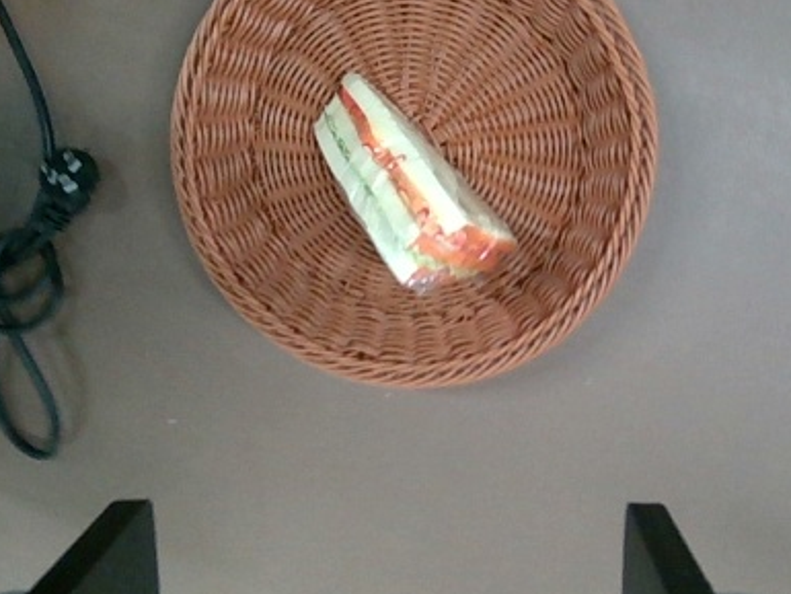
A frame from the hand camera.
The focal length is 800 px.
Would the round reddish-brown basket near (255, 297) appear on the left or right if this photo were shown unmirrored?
left
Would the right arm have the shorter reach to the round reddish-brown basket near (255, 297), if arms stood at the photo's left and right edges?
no
